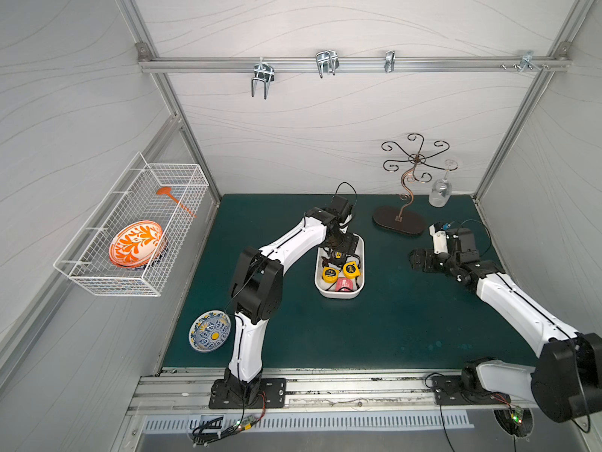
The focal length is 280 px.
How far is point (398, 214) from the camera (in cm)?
111.3
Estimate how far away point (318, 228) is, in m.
0.661
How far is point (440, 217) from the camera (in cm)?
113.5
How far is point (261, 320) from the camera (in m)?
0.544
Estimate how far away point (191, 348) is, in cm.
77.4
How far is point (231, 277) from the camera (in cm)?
55.8
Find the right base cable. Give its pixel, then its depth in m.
(430, 373), 0.760 m
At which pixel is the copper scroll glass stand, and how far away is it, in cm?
(389, 218), 113.6 cm
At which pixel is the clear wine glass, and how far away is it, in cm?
(441, 191), 96.6 cm
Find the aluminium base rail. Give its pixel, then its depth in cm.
(452, 386), 75.9 cm
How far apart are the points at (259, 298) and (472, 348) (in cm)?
67.5
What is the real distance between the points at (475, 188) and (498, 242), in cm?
26.4
